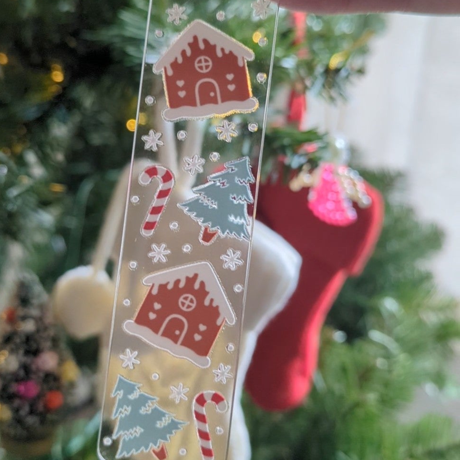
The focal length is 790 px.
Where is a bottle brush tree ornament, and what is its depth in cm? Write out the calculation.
Pixel: (28, 373)
Edges: (25, 454), (32, 275)
Size in pixels = sqrt((32 - 25)**2 + (454 - 275)**2) = 179 px
Physical size ~ 7.6 cm
Depth = focal length * physical size / size in pixels = 790 * 7.6 / 179 = 33.5 cm
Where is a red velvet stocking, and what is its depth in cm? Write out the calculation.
Pixel: (311, 292)
Edges: (273, 409), (366, 184)
Size in pixels = sqrt((366 - 273)**2 + (409 - 184)**2) = 243 px
Physical size ~ 10.4 cm
Depth = focal length * physical size / size in pixels = 790 * 10.4 / 243 = 33.8 cm
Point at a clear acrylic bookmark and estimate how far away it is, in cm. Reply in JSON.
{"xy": [190, 189], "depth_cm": 19.0}
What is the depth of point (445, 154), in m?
0.48
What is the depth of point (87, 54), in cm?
30.4
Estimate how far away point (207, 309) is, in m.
0.19
